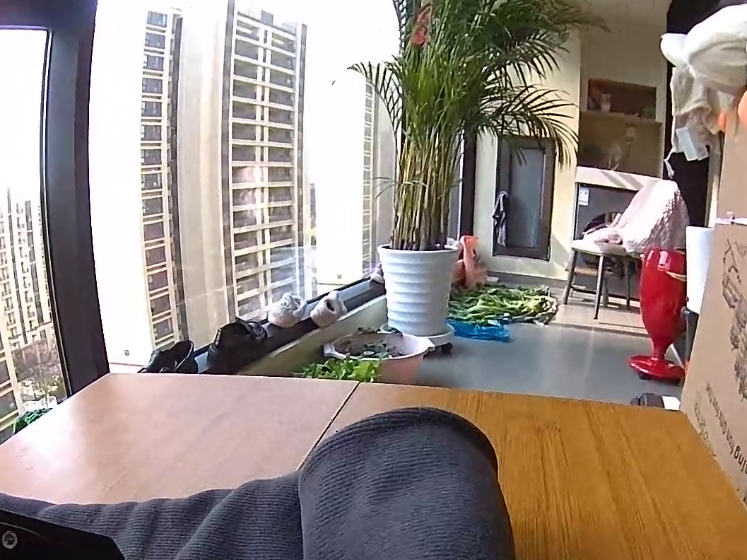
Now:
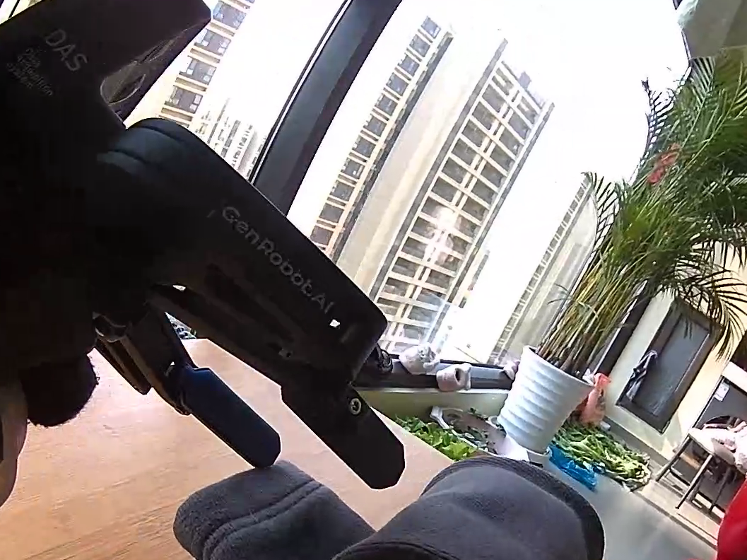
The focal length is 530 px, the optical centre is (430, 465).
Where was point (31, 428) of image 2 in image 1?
out of view
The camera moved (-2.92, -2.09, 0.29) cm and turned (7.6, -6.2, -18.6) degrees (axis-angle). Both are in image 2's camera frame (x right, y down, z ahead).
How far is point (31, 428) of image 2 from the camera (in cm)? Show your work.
Same point in image 1: out of view, so can't triangulate
Depth ≈ 22.2 cm
